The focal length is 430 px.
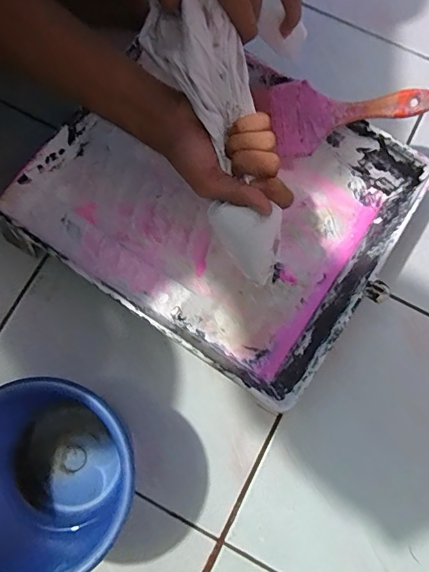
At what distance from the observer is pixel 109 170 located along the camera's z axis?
1.518 ft

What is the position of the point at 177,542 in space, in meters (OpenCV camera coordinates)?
(-0.036, 0.248, 0.426)

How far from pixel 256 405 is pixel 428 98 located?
0.35 metres

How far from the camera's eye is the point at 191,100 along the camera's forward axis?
1.131 feet

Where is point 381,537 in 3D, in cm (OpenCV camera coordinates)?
(16.1, 24.3, 42.8)

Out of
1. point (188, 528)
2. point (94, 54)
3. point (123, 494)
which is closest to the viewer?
point (123, 494)

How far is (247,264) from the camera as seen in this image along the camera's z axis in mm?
377

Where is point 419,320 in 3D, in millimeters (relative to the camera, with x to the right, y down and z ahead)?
(219, 37, 470)

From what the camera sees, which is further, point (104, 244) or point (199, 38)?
point (104, 244)

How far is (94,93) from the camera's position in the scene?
1.171 ft

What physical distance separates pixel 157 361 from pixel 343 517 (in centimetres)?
23.9

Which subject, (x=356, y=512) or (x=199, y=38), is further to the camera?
(x=356, y=512)

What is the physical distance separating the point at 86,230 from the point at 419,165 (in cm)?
35.0

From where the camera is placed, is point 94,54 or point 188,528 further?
point 188,528

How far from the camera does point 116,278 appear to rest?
17.49 inches

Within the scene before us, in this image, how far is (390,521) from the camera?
0.43 m

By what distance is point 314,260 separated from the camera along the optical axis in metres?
0.48

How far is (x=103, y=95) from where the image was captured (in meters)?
0.36

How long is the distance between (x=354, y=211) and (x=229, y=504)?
1.111 feet

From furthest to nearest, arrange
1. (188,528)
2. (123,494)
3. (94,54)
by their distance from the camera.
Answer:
(188,528), (94,54), (123,494)

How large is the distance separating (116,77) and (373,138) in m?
0.26

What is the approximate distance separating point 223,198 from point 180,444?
0.824 feet

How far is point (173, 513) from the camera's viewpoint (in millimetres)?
429
